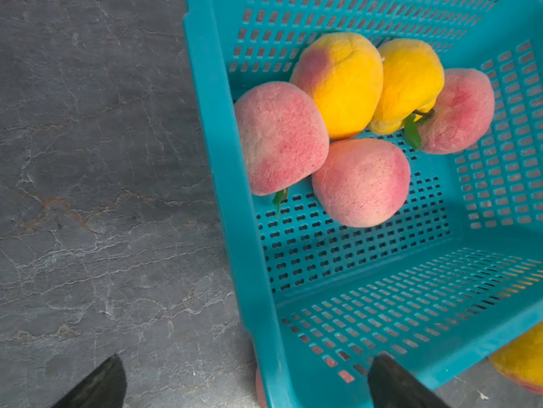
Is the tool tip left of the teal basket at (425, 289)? Yep
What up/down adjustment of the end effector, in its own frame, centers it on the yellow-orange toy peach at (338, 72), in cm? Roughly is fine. Up 9 cm
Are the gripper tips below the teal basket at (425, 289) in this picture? Yep
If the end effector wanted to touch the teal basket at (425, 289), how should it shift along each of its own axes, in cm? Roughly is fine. Right 16 cm, down 7 cm, forward 12 cm
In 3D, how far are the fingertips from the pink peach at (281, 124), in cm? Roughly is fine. 13 cm
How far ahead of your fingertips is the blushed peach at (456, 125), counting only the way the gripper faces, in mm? 200 mm
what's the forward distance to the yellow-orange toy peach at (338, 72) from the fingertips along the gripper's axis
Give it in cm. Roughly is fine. 16 cm
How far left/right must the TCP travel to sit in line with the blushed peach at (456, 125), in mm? Right 204 mm
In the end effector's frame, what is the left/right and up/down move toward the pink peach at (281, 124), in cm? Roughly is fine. Right 2 cm, up 6 cm
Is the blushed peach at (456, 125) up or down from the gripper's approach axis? Up
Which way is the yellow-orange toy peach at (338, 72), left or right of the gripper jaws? Right
